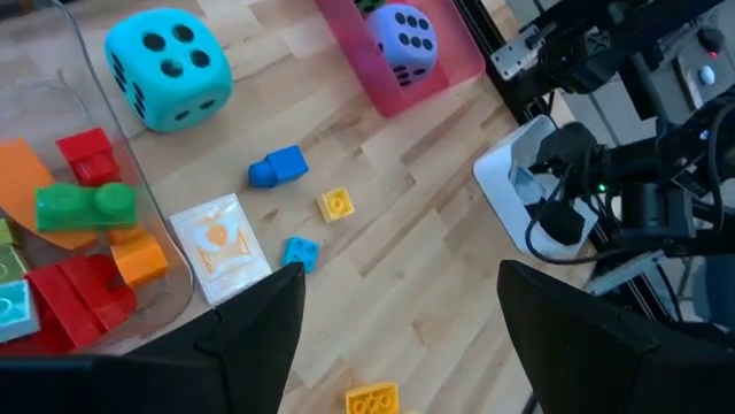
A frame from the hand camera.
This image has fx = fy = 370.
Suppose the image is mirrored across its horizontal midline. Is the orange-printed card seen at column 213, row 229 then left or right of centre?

left

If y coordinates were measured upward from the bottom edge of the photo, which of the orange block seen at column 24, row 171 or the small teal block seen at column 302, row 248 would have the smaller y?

the small teal block

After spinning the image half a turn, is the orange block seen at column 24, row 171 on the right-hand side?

yes

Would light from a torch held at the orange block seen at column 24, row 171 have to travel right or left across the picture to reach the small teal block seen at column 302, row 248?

right

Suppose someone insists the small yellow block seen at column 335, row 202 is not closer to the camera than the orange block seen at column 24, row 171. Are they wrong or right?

right

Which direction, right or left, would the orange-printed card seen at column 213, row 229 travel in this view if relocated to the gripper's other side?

right

